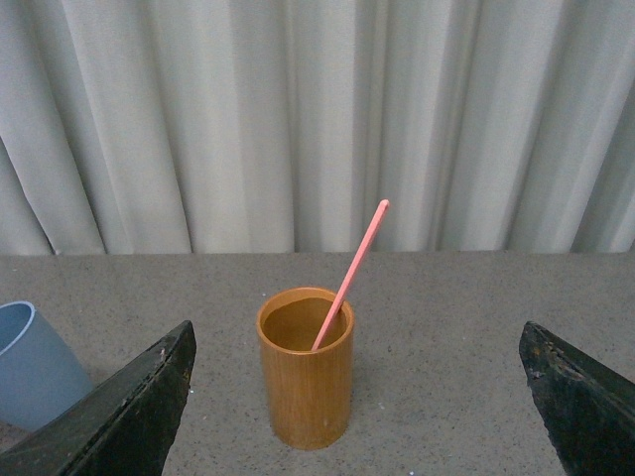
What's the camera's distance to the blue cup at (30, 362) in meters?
0.321
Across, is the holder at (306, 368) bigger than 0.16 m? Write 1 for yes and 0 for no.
0
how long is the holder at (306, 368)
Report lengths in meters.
0.146
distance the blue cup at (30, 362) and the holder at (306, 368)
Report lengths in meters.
0.227
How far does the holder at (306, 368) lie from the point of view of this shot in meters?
0.305
